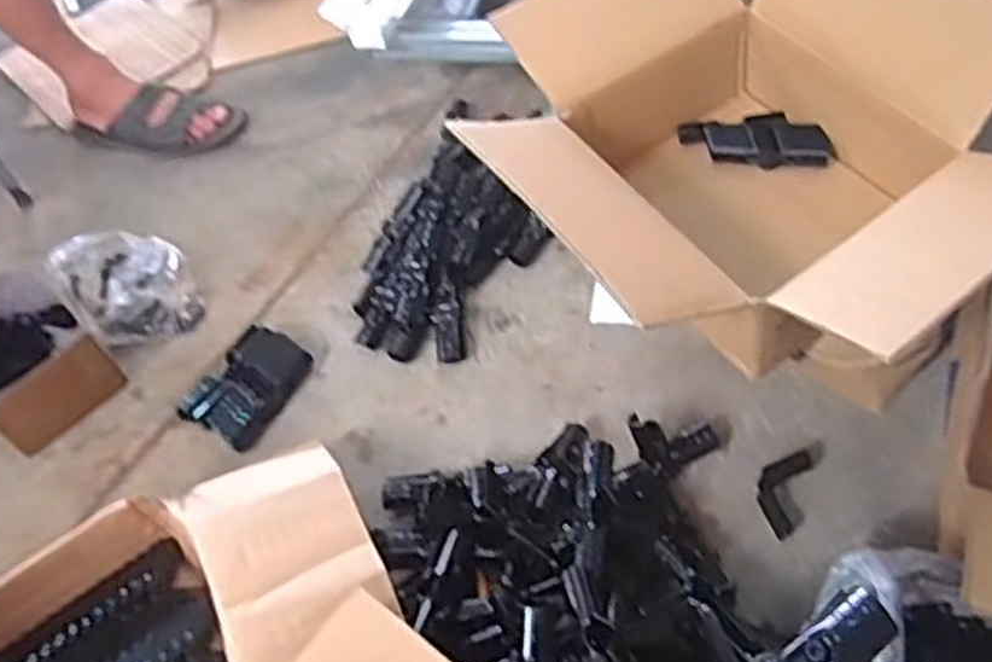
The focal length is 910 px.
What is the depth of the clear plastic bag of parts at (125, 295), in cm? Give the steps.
Endpoints: (58, 287), (200, 289)
True size ≈ 18.5 cm
Apparent size = √((200 - 58)² + (289 - 287)²) = 142 px
Distance from the camera = focal length × true size / apparent size = 910 × 18.5 / 142 = 118.6 cm
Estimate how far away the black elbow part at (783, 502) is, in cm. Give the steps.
Endpoints: (810, 445), (783, 542)
True size ≈ 10.1 cm
Apparent size = √((810 - 783)² + (542 - 445)²) = 101 px
Distance from the camera = focal length × true size / apparent size = 910 × 10.1 / 101 = 91.0 cm
